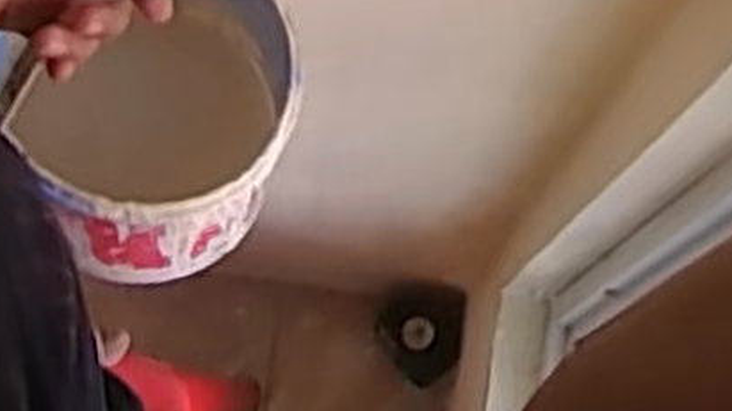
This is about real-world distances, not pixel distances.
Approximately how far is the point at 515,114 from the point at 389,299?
784mm

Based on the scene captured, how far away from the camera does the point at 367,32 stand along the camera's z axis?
1.04 m

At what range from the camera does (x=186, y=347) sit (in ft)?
6.84

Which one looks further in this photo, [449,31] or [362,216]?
[362,216]

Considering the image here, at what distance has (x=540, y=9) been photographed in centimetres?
97.5

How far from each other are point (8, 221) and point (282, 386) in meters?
1.52

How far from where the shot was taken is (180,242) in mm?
828

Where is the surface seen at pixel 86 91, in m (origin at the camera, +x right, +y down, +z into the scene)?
(-0.186, -0.076, 0.906)

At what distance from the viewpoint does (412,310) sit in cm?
189.7

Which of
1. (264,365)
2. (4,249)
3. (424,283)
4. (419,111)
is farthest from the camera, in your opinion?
(264,365)

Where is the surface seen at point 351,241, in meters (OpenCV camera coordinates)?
(-0.018, 0.045, 1.729)

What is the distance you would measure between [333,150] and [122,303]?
0.90 meters

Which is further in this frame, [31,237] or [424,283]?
[424,283]

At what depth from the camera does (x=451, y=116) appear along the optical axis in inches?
47.33

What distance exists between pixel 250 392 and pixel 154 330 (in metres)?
0.18

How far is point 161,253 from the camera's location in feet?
2.77

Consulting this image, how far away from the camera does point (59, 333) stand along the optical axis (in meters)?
0.51

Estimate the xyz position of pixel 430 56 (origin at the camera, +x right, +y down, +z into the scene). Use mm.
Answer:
(50, -117, 1081)

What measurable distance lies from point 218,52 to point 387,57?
0.710ft

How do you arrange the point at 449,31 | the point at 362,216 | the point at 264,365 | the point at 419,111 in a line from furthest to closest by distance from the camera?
the point at 264,365, the point at 362,216, the point at 419,111, the point at 449,31

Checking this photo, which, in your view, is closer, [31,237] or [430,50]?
[31,237]

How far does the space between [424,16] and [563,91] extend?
164 millimetres

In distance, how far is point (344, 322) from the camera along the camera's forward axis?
1992mm
